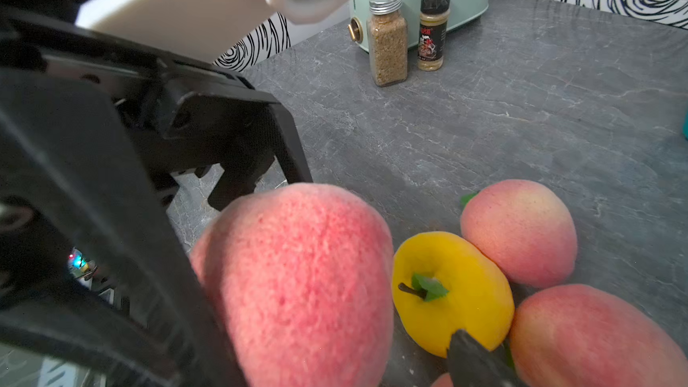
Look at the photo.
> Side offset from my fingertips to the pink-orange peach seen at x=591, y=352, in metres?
0.13 metres to the right, approximately.
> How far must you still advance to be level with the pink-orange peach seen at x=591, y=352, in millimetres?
17 millimetres from the fingertips.
